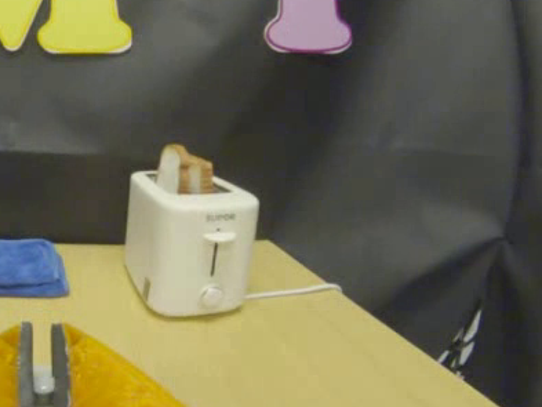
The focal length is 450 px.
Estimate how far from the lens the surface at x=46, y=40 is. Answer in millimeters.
around 581 millimeters
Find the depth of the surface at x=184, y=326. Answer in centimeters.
around 50.2 centimeters
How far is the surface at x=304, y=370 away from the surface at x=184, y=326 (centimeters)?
around 15.9 centimeters
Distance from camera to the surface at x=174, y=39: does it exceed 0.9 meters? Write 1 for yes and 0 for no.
0
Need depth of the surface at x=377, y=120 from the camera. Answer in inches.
around 28.0 inches
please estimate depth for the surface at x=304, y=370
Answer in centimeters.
around 43.4 centimeters
